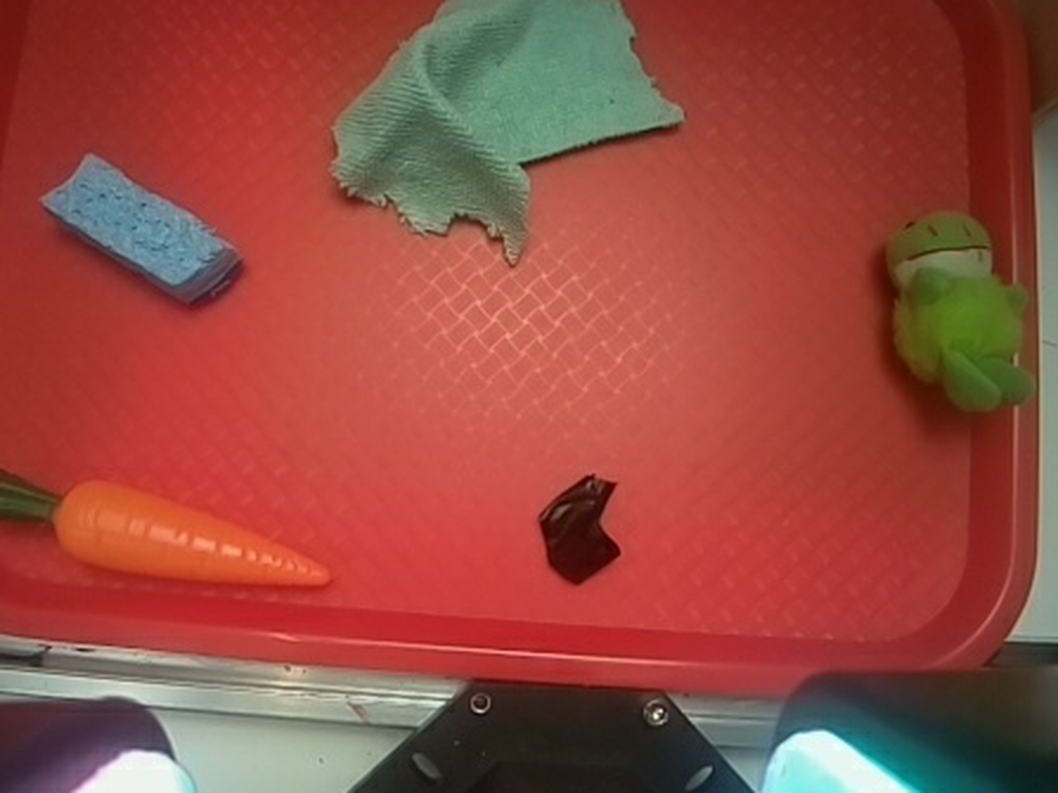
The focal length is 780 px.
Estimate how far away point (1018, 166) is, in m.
0.277
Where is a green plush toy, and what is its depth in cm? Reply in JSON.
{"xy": [955, 306], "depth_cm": 25.6}
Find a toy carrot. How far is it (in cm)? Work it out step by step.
Location: (171, 533)
Edge pixels: (140, 575), (159, 499)
Apparent size = √((159 − 140)² + (575 − 499)²) = 78 px
True size ≈ 2.7 cm
Distance from the camera = focal length × true size / apparent size = 780 × 2.7 / 78 = 27.0 cm
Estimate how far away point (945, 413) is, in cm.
28.0
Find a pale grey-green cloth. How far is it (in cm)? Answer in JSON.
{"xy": [507, 98], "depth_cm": 28.8}
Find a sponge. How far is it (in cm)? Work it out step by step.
Location: (140, 228)
Edge pixels: (67, 182), (223, 282)
Apparent size = √((223 − 67)² + (282 − 182)²) = 185 px
True size ≈ 6.7 cm
Distance from the camera = focal length × true size / apparent size = 780 × 6.7 / 185 = 28.2 cm
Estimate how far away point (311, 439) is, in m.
0.284
